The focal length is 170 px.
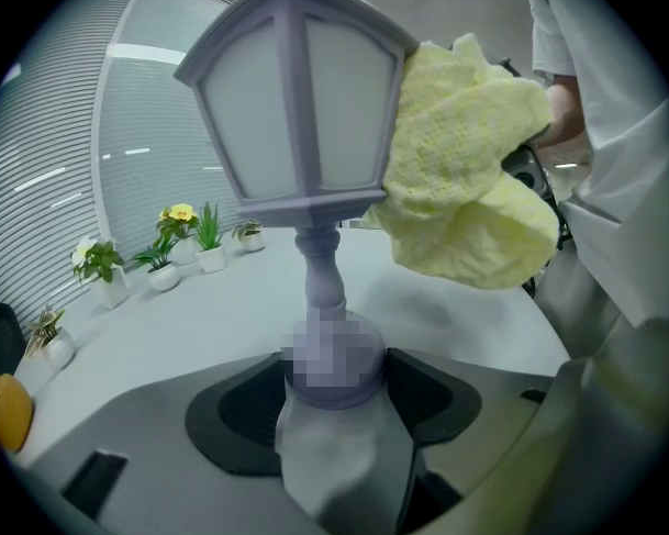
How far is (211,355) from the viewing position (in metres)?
0.119

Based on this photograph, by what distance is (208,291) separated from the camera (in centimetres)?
22.2

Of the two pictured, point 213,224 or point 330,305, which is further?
point 213,224

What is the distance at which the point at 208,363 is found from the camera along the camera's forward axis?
11.1 cm

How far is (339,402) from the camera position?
0.079 m

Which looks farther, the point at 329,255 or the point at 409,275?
the point at 409,275

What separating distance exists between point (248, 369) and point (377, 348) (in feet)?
0.229

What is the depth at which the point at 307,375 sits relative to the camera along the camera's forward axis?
9.2 cm

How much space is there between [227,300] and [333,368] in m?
0.178

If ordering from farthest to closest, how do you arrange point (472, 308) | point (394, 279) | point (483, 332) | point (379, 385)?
point (394, 279)
point (472, 308)
point (483, 332)
point (379, 385)

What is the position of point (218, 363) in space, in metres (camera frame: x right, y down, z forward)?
(-0.102, 0.083, 0.115)

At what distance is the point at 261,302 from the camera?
0.629 feet

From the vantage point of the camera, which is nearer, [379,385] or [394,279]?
[379,385]

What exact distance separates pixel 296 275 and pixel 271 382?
0.193 m

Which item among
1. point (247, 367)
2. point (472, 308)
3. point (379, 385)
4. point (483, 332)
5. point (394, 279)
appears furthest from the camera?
point (394, 279)

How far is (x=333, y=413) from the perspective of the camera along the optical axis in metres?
0.080

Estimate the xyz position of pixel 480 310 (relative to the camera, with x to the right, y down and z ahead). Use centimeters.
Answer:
(16.1, 4.7, 14.3)

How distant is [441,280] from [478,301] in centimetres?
5.9

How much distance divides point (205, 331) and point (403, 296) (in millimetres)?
226

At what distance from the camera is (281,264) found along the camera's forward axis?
30.0 centimetres

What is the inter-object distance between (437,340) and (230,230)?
968 millimetres

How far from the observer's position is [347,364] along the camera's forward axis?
95 millimetres

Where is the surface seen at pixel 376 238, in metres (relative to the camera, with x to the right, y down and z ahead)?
(0.105, -0.072, 0.405)
